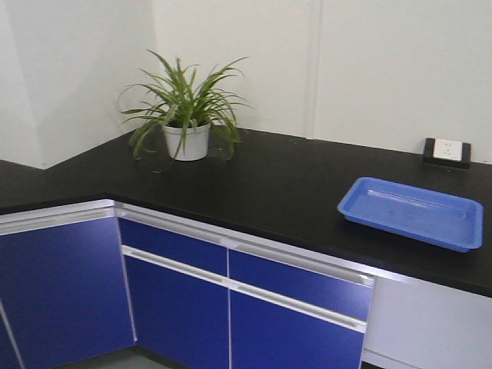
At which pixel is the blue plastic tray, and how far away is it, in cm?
(454, 223), 95.0 cm
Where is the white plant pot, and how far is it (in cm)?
(193, 141), 149.5 cm
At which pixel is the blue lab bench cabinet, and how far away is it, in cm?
(78, 280), 125.0 cm
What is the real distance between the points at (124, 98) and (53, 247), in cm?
75.5
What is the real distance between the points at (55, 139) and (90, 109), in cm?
20.8
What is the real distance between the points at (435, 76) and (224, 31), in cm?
80.2
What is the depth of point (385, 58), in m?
1.335
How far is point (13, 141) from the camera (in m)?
1.194
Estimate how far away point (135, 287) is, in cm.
124.1
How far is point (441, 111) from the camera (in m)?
1.329
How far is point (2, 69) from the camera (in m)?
1.106
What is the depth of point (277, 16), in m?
1.417
